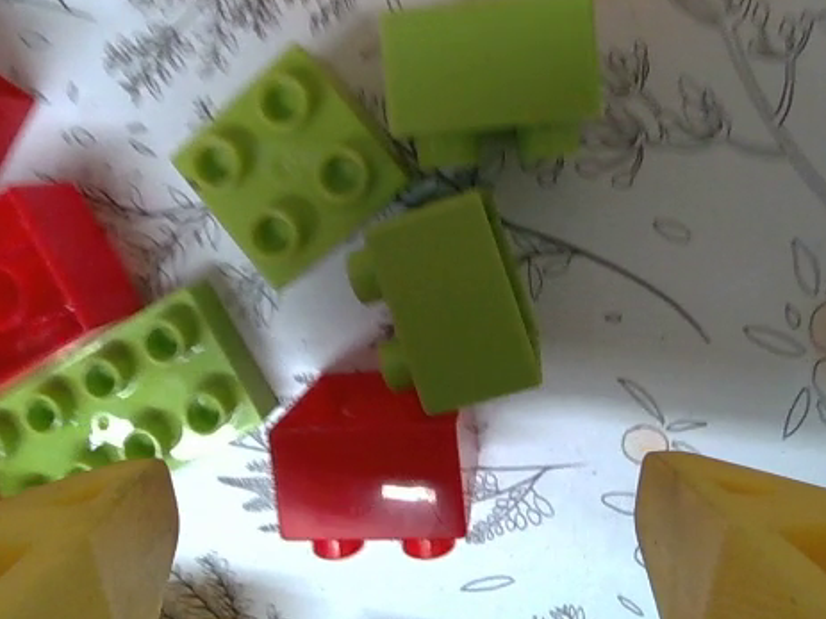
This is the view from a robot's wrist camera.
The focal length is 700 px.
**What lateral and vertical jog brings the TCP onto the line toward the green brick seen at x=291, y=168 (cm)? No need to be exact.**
2 centimetres left and 3 centimetres up, roughly.

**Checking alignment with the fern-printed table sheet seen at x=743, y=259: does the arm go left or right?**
Right!

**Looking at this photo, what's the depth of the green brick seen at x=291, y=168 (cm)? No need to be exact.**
The green brick seen at x=291, y=168 sits about 12 centimetres away.

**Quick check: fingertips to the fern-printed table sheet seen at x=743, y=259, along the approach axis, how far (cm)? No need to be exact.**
Looks like 4 centimetres.

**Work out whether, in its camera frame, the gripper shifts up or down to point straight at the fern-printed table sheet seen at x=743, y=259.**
It's up.

